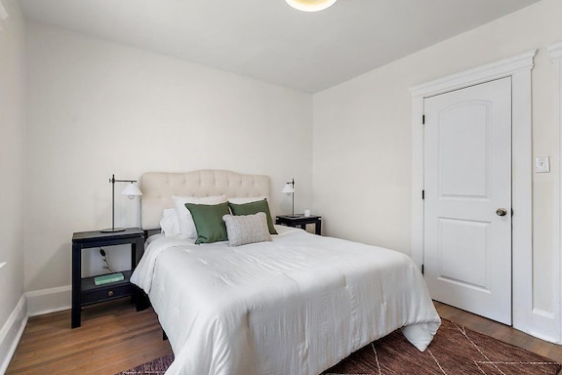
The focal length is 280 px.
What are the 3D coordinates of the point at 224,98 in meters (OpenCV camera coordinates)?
(-0.71, -1.15, 3.69)

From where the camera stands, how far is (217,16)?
2.47 metres

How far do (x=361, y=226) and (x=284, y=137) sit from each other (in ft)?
5.58

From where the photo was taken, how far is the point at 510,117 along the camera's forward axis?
233 centimetres

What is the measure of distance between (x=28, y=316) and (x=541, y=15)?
16.2ft

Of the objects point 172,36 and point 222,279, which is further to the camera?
point 172,36

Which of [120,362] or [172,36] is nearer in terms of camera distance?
[120,362]

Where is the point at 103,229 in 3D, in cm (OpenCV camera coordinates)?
(-173, 42, 286)

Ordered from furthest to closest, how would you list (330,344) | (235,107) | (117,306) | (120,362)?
(235,107) → (117,306) → (120,362) → (330,344)

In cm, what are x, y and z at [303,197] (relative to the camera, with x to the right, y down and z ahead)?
(37, 16, 446)

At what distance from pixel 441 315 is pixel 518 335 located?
56 cm

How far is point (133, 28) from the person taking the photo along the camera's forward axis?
107 inches

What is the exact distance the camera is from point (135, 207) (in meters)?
3.07

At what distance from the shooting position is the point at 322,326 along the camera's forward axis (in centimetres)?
156

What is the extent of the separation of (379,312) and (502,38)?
2530 mm

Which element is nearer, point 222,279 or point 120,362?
point 222,279

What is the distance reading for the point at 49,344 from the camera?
2.14 m

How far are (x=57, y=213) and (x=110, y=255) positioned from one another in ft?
2.00

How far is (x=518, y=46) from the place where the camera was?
7.54 feet

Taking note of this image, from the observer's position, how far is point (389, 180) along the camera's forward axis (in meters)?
3.34

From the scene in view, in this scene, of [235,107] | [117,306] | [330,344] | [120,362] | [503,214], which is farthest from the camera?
[235,107]

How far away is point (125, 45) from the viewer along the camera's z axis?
3039 mm

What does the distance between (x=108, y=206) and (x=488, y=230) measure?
3.63 m
